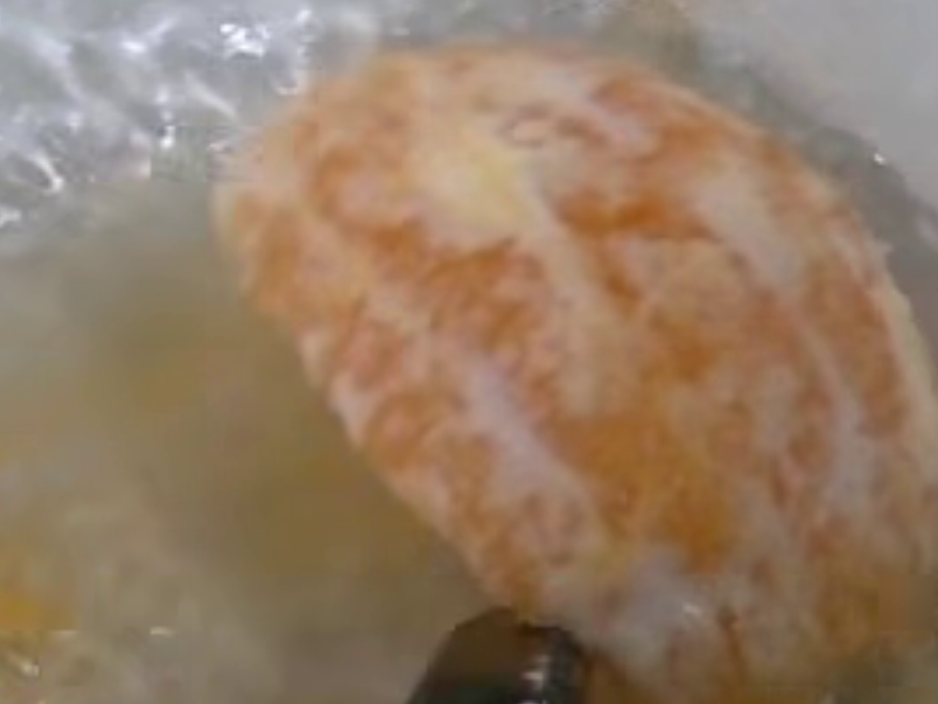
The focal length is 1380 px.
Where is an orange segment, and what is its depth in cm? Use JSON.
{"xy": [610, 334], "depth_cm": 9.4}
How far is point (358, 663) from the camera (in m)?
0.10
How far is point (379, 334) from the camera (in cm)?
9.8
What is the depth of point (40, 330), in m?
0.12
